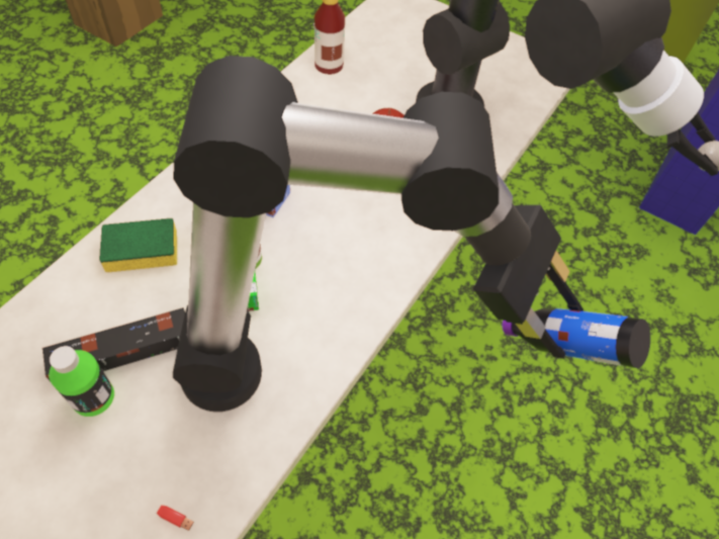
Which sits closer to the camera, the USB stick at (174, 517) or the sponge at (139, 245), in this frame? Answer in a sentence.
Of the USB stick at (174, 517) and the sponge at (139, 245), the one in front from the camera's view is the USB stick.
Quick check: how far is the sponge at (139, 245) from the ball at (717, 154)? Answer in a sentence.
A straight line from the sponge at (139, 245) to the ball at (717, 154) would be 827 millimeters long.
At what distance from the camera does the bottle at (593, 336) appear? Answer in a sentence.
The image puts the bottle at (593, 336) at a depth of 707 millimeters.
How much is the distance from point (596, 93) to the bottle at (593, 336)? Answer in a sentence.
Going straight from point (596, 93) to the bottle at (593, 336) covers 2080 millimeters.
